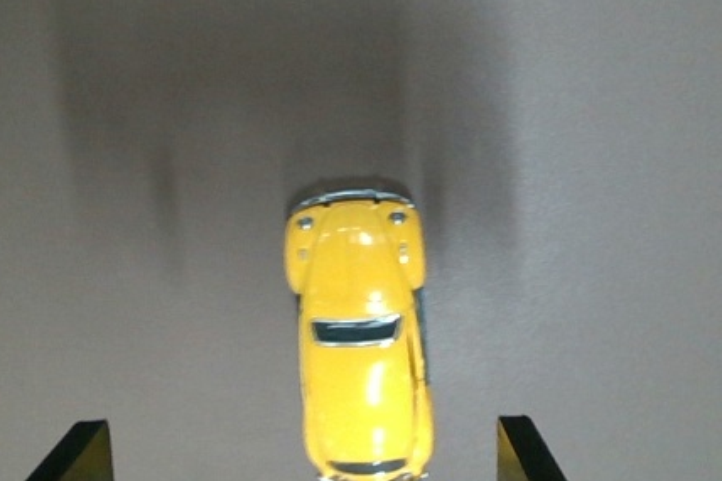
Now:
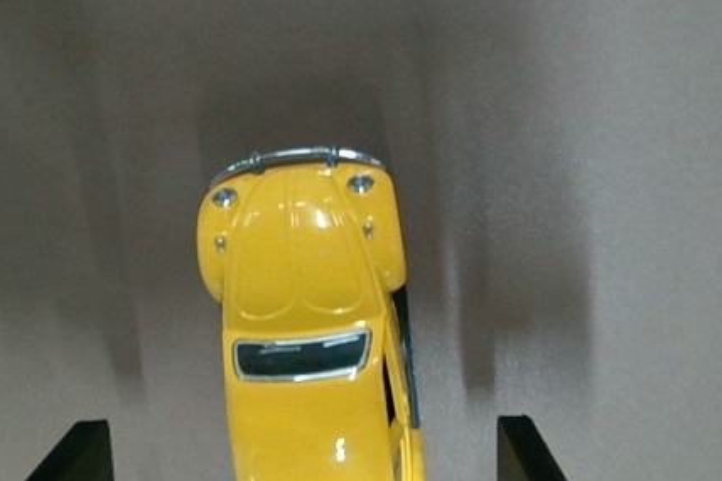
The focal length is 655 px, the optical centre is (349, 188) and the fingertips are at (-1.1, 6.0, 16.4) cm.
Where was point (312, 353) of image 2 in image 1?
[362, 329]
